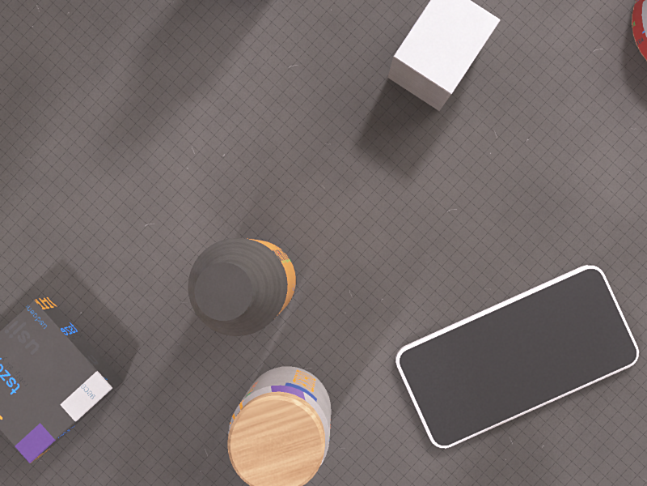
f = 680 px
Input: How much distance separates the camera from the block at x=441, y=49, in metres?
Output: 0.440 m
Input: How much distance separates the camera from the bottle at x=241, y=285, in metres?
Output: 0.348 m
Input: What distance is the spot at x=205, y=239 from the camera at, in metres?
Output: 0.495 m
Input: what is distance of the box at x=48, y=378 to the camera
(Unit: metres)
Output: 0.471 m
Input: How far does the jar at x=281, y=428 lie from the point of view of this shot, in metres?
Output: 0.398 m
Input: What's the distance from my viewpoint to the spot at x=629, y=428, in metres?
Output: 0.486 m
